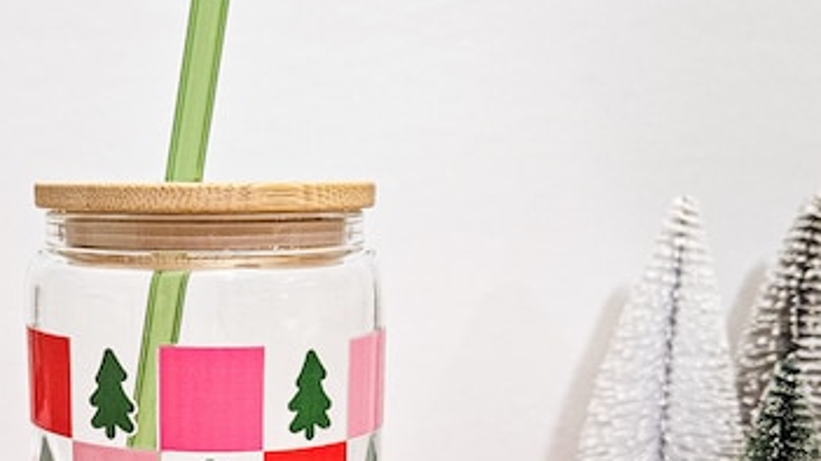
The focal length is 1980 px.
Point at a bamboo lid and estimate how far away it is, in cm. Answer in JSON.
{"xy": [207, 197], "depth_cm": 37.7}
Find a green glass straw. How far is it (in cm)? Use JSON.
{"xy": [178, 171], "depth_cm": 40.6}
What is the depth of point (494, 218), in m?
0.627
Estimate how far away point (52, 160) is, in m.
0.620
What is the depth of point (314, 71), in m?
0.614
